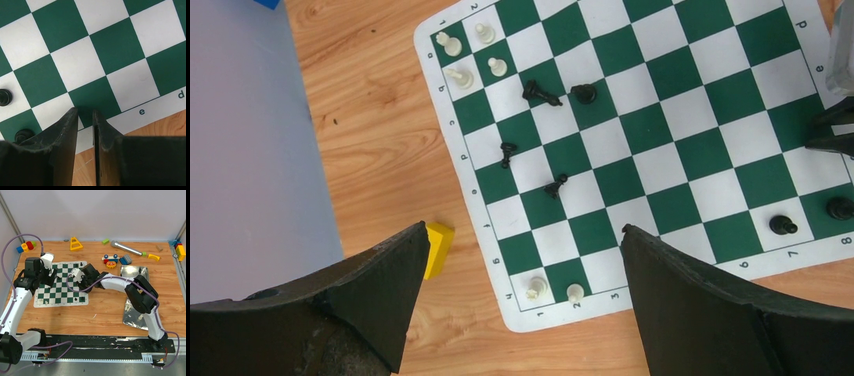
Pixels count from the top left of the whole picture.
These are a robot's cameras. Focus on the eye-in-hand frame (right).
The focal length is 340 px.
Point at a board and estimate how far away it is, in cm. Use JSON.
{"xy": [660, 157], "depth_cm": 29.4}
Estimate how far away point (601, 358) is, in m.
0.315
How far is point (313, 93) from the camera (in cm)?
39.1
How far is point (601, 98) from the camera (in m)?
0.306
